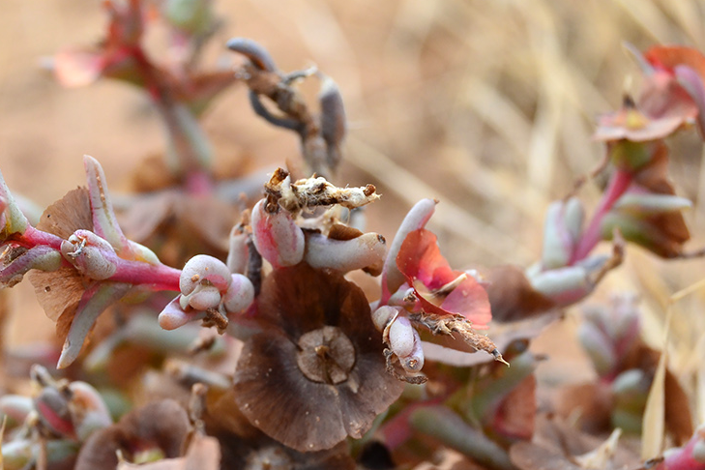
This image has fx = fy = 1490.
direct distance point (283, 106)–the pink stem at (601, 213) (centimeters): 4.2
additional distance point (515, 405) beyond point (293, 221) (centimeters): 2.7
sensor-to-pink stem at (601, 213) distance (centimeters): 19.0
